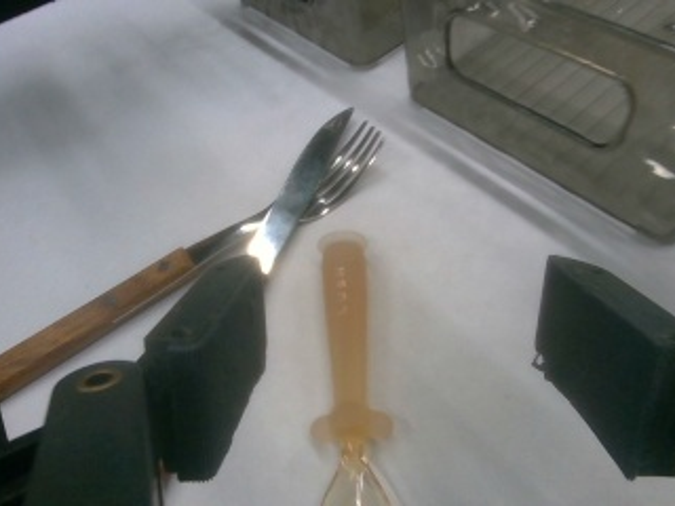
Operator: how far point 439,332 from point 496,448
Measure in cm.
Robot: Roughly 4.5 cm
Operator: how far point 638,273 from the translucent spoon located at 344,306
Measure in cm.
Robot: Roughly 11.4 cm
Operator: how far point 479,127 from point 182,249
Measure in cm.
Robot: Roughly 14.9 cm
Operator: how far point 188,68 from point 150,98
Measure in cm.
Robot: Roughly 3.3 cm
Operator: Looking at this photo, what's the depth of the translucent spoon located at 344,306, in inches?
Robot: Roughly 6.8 in
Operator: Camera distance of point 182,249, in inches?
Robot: Roughly 8.1 in
